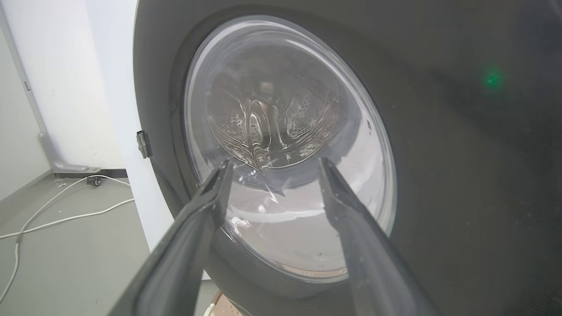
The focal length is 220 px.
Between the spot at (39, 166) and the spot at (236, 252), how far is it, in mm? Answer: 1194 mm
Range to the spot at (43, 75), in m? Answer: 0.834 m
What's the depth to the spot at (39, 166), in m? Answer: 0.935 m
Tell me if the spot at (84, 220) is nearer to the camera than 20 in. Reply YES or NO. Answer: NO
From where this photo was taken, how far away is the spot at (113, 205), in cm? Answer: 89.8 cm
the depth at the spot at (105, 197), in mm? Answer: 944 mm
